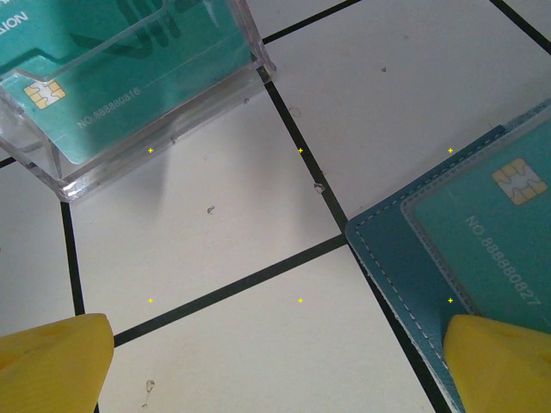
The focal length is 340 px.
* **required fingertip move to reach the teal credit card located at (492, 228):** 6.1 centimetres right / 2.4 centimetres up / 1.6 centimetres forward.
